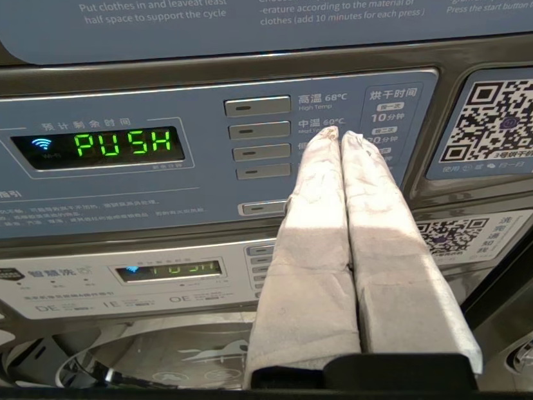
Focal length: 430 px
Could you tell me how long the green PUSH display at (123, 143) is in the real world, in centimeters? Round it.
7 centimeters.
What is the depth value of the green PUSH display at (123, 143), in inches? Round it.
7 inches.
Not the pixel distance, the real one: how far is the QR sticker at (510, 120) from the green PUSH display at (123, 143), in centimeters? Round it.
19 centimeters.
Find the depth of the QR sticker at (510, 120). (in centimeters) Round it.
22 centimeters.
